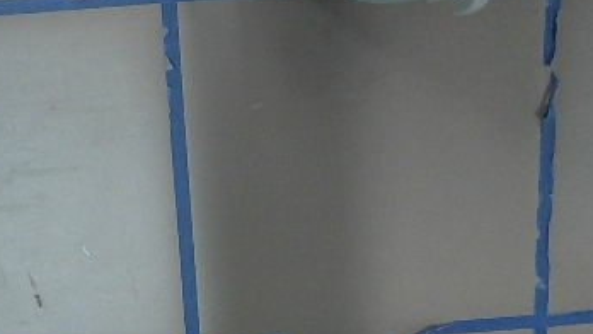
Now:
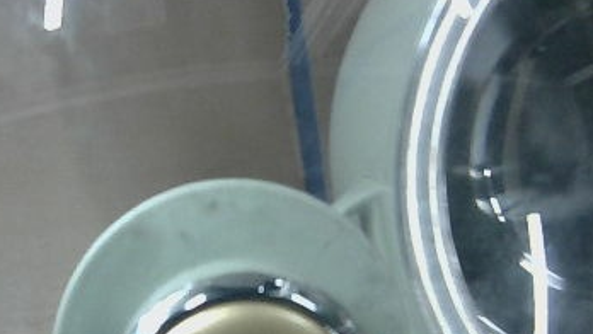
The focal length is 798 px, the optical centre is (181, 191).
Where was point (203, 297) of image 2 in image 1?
out of view
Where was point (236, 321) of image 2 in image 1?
out of view
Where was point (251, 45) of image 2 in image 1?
out of view
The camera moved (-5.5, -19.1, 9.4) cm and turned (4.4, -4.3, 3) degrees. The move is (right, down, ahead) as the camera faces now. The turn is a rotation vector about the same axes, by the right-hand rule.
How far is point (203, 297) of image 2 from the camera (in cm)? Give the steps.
Same point in image 1: out of view, so can't triangulate
Depth ≈ 13.8 cm
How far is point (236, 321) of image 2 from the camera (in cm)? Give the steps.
Same point in image 1: out of view, so can't triangulate
Depth ≈ 13.6 cm
